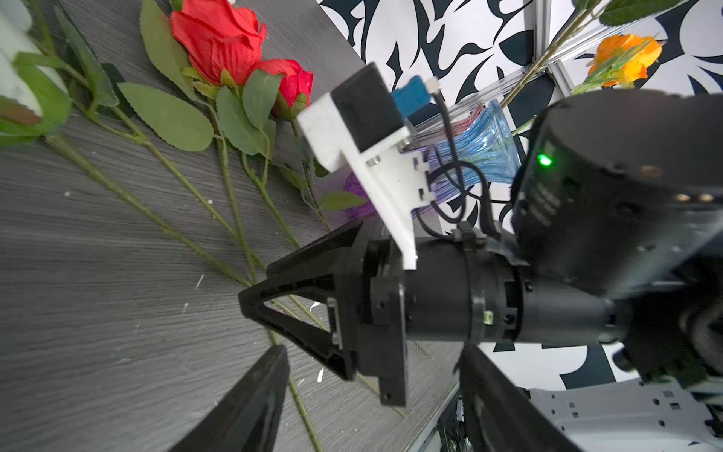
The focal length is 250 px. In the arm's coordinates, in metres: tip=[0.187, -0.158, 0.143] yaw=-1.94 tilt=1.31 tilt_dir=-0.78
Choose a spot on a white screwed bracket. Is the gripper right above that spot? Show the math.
White screwed bracket: pixel (387, 184)
Where the gripper would land: (183, 384)
Error right in the picture ≈ -0.001 m
Error up in the picture ≈ 0.076 m
Picture right, in the arm's axes = (cos(yaw), sin(yaw)) = (cos(-1.94), sin(-1.94)) = (-0.361, -0.933)
Picture up, in the arm's axes = (-sin(yaw), cos(yaw)) = (0.933, -0.361)
Move = error right × picture right + error up × picture up = -0.001 × (-0.361, -0.933) + 0.076 × (0.933, -0.361) = (0.071, -0.027) m
Goal = tip + move = (0.187, -0.158) + (0.071, -0.027) = (0.258, -0.185) m
Length of the move = √(0.071² + (-0.027)²) = 0.076 m
Lined up (within 0.02 m)? 0.076 ≥ 0.02, so no
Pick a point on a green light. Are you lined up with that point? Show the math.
Green light: pixel (543, 160)
Where the gripper would land: (183, 384)
Error right in the picture ≈ 0.002 m
Error up in the picture ≈ 0.054 m
Picture right, in the arm's axes = (cos(yaw), sin(yaw)) = (cos(-1.94), sin(-1.94)) = (-0.361, -0.933)
Picture up, in the arm's axes = (-sin(yaw), cos(yaw)) = (0.933, -0.361)
Move = error right × picture right + error up × picture up = 0.002 × (-0.361, -0.933) + 0.054 × (0.933, -0.361) = (0.050, -0.021) m
Goal = tip + move = (0.187, -0.158) + (0.050, -0.021) = (0.237, -0.179) m
Length of the move = √(0.050² + (-0.021)²) = 0.054 m
Lined up (within 0.02 m)? 0.054 ≥ 0.02, so no
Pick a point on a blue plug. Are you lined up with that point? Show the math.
Blue plug: pixel (411, 96)
Where the gripper would land: (183, 384)
Error right in the picture ≈ -0.020 m (measured parallel to the ground, though from here the point appears right of the landing spot)
Error up in the picture ≈ 0.099 m
Picture right, in the arm's axes = (cos(yaw), sin(yaw)) = (cos(-1.94), sin(-1.94)) = (-0.361, -0.933)
Picture up, in the arm's axes = (-sin(yaw), cos(yaw)) = (0.933, -0.361)
Move = error right × picture right + error up × picture up = -0.020 × (-0.361, -0.933) + 0.099 × (0.933, -0.361) = (0.100, -0.017) m
Goal = tip + move = (0.187, -0.158) + (0.100, -0.017) = (0.287, -0.175) m
Length of the move = √(0.100² + (-0.017)²) = 0.101 m
Lined up (within 0.02 m)? 0.101 ≥ 0.02, so no
